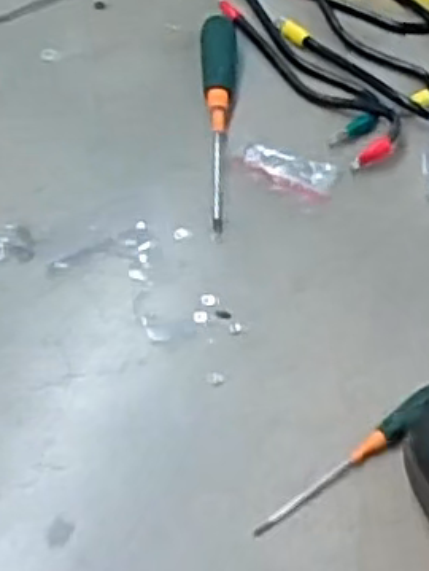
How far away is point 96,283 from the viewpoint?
68.4 cm

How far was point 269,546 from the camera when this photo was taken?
57.4 centimetres

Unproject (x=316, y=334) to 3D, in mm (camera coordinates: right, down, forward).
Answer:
(71, 33, 650)

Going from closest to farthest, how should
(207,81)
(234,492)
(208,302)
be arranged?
(234,492) → (208,302) → (207,81)

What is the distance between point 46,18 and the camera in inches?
33.70

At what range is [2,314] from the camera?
2.199 feet

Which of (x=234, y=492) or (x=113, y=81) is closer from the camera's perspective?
(x=234, y=492)

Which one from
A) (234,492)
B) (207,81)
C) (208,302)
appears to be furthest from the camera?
(207,81)

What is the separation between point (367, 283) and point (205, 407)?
149 millimetres

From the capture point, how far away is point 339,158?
2.413ft

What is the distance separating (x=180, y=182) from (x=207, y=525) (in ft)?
0.912

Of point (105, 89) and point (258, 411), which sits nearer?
point (258, 411)

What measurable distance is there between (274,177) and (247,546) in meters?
0.288

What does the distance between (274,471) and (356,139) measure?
284mm

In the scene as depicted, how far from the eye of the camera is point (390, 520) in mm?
576

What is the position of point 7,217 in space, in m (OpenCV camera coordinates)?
(-0.157, -0.053, 0.722)

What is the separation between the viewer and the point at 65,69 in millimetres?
818

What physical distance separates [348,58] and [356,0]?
9.0 centimetres

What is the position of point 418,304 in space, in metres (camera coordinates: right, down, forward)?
(0.145, 0.013, 0.661)

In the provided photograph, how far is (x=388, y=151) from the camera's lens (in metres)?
0.727

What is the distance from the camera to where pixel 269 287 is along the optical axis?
0.675 metres

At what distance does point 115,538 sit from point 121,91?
38.4 cm

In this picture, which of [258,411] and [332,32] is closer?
[258,411]
